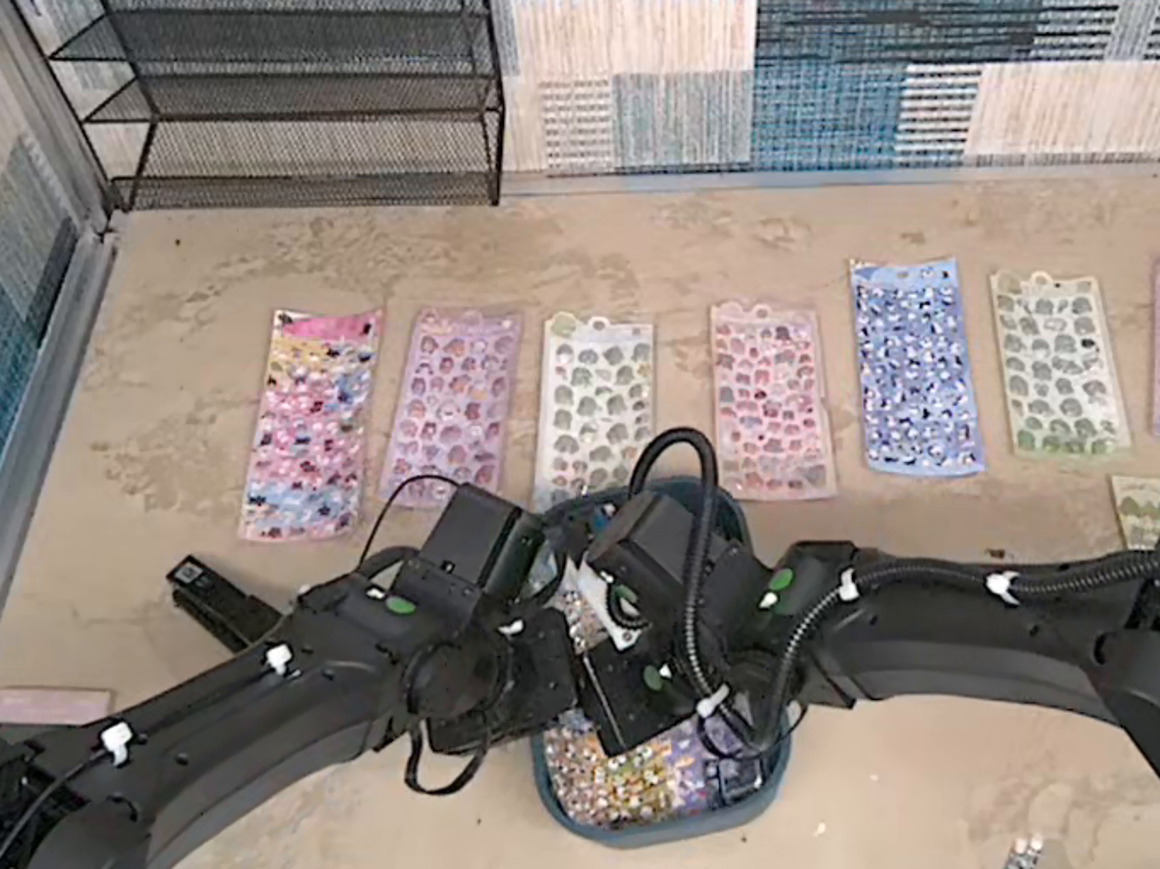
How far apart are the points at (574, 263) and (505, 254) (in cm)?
6.6
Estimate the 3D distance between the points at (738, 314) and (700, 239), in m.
0.10
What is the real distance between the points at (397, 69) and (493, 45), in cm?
11.2
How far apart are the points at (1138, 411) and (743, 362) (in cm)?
32.7
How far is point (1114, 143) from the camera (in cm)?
125.9
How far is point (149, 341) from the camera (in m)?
1.12
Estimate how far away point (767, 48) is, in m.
1.16
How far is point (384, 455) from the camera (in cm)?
103.2
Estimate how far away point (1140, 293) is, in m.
1.14
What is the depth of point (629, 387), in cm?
108.0
